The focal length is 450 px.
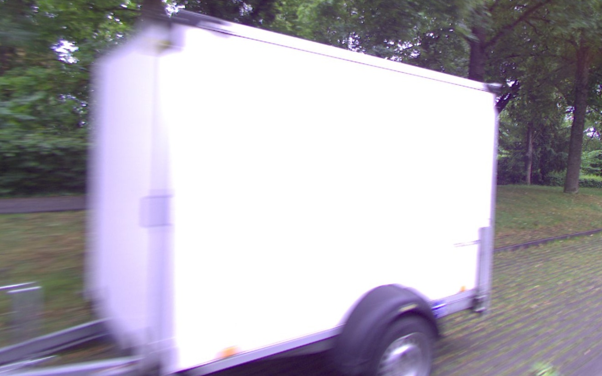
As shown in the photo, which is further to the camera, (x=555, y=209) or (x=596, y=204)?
(x=596, y=204)

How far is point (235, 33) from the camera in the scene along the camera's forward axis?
6.98 ft

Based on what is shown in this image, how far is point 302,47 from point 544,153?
37.2 metres

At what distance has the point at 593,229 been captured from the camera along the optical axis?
9028 mm

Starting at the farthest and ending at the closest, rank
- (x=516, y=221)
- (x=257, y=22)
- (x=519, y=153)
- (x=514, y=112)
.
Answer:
(x=519, y=153) → (x=514, y=112) → (x=516, y=221) → (x=257, y=22)

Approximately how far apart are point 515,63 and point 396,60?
14.3 m

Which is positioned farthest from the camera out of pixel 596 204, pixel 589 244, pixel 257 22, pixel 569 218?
pixel 596 204

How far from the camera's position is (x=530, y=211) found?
987 centimetres

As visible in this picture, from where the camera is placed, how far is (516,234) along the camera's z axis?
313 inches

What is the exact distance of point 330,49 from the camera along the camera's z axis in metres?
2.46

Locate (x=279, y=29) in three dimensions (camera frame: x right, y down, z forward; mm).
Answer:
(-103, -752, 2210)

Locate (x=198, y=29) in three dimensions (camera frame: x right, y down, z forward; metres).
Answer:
(-0.46, -0.69, 2.05)

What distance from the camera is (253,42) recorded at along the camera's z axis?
7.17 ft

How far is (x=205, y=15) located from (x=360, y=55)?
37.7 inches

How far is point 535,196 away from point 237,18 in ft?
41.6

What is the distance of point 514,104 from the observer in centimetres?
2790

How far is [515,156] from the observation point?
3315 centimetres

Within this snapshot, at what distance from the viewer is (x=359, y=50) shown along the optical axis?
8.38 feet

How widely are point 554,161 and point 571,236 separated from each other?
95.0 ft

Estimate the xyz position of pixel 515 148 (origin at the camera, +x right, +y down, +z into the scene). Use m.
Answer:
(16.98, -2.97, 34.55)

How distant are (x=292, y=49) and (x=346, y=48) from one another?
1.08 feet

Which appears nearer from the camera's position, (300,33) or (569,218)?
(300,33)

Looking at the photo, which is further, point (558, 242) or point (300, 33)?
point (558, 242)
